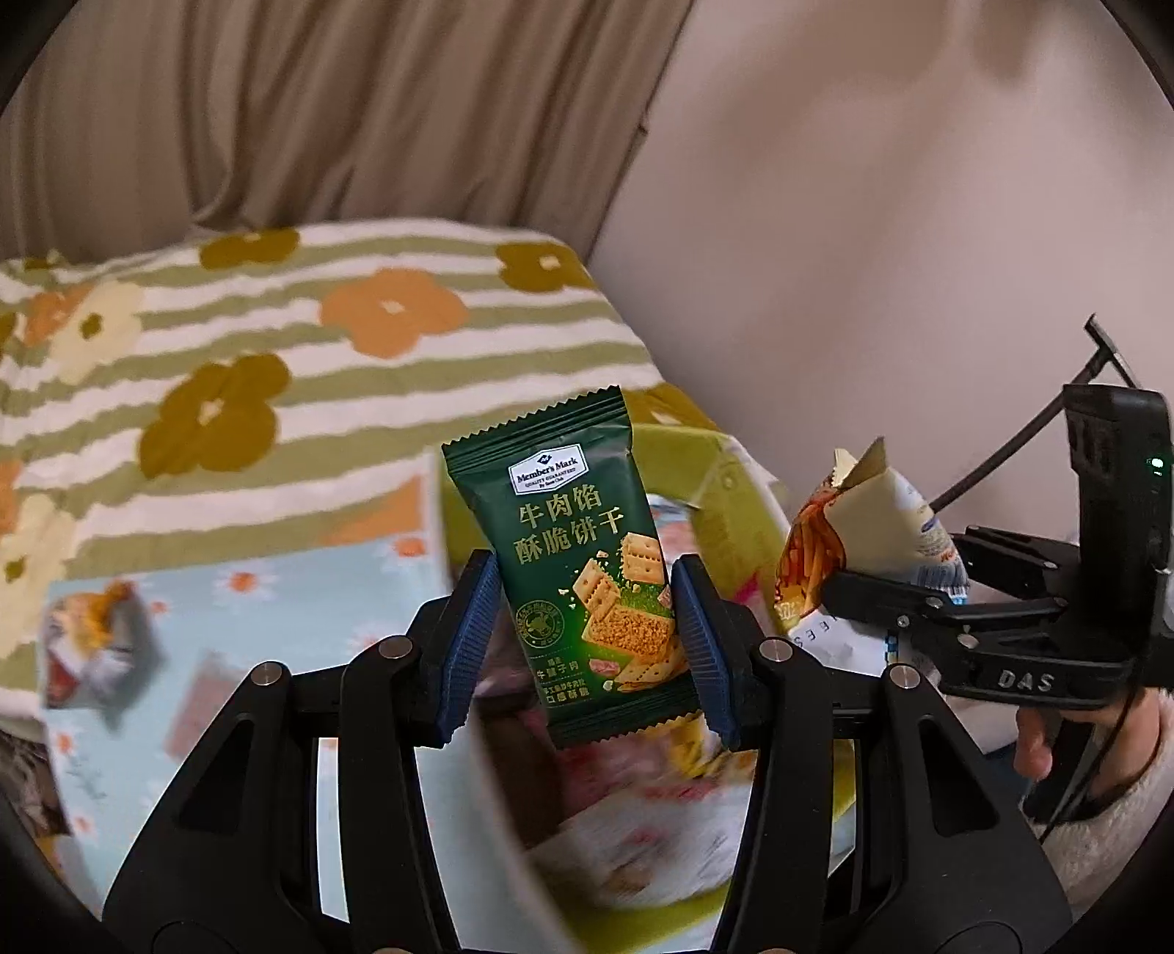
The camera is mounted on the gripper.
Input: 70 mm: is the dark green cracker packet wider than that?
Output: no
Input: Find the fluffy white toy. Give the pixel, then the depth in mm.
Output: I don't see the fluffy white toy anywhere in the frame.
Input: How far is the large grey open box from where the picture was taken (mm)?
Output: There isn't a large grey open box in this view.
Input: Please report the distance between the lens and the yellow-green box at column 676, row 448. Measure in mm.
Output: 357 mm
